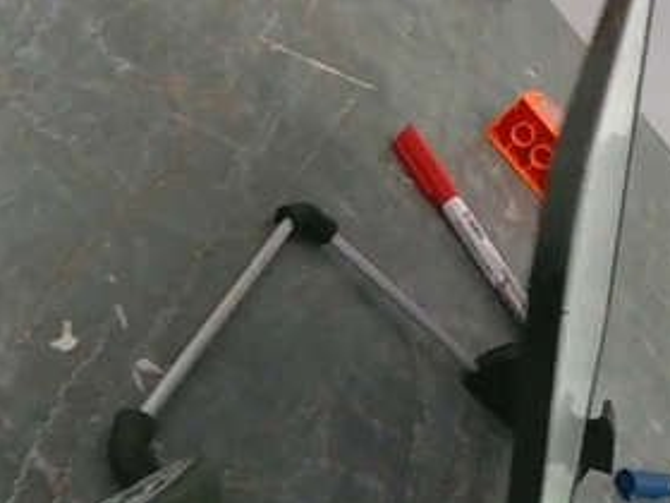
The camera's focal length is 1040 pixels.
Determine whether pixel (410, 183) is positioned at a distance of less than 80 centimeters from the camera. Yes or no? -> yes
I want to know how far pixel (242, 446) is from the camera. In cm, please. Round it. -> That's 32 centimeters.
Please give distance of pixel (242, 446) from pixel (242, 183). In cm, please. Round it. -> Roughly 12 centimeters.
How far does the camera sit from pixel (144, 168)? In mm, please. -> 370 millimeters, roughly.
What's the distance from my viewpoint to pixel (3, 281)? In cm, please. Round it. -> Its depth is about 30 centimeters.
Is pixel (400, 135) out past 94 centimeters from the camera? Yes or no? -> no
